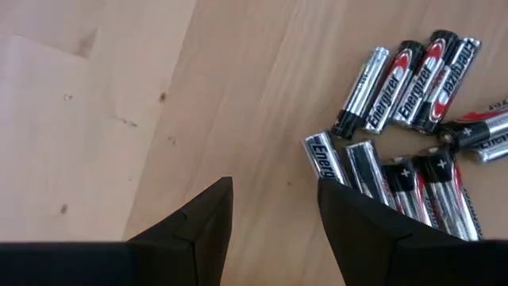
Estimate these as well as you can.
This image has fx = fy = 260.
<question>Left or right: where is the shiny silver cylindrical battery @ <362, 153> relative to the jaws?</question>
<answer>right</answer>
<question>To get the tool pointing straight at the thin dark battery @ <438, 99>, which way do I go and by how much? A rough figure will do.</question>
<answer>right by 7 cm; up by 4 cm</answer>
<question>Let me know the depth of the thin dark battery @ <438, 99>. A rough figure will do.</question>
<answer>11 cm</answer>
